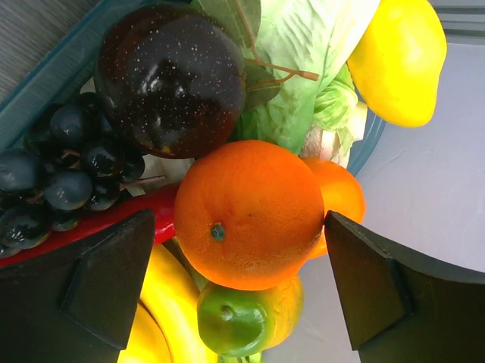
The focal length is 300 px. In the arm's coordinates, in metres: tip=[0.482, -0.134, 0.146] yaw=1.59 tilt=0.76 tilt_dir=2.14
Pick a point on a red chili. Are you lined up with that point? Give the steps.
Red chili: at (159, 200)
Going straight down, the gripper lands at: (238, 216)
Error right in the image ≈ -0.020 m
Error up in the image ≈ -0.007 m (measured in the arm's xy plane; from this camera angle, the point appears above the landing spot)
Image right, in the arm's axes = (cos(yaw), sin(yaw)) = (cos(1.59), sin(1.59)) = (-0.019, 1.000)
Image up, in the arm's axes = (-sin(yaw), cos(yaw)) = (-1.000, -0.019)
Move = error right * image right + error up * image up = -0.020 * (-0.019, 1.000) + (-0.007) * (-1.000, -0.019) = (0.007, -0.020) m
Goal = tip + move = (0.482, -0.134) + (0.007, -0.020) = (0.489, -0.154) m
Distance to move = sqrt(0.007^2 + (-0.020)^2) = 0.021 m
Lined up (within 0.02 m)? 0.021 >= 0.02, so no
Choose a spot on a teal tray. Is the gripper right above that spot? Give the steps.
Teal tray: at (56, 79)
Going straight down, the gripper lands at: (238, 216)
Error right in the image ≈ -0.055 m
Error up in the image ≈ 0.065 m
Image right, in the arm's axes = (cos(yaw), sin(yaw)) = (cos(1.59), sin(1.59)) = (-0.019, 1.000)
Image up, in the arm's axes = (-sin(yaw), cos(yaw)) = (-1.000, -0.019)
Move = error right * image right + error up * image up = -0.055 * (-0.019, 1.000) + 0.065 * (-1.000, -0.019) = (-0.064, -0.056) m
Goal = tip + move = (0.482, -0.134) + (-0.064, -0.056) = (0.418, -0.190) m
Distance to move = sqrt((-0.064)^2 + (-0.056)^2) = 0.085 m
Lined up (within 0.02 m)? 0.085 >= 0.02, so no
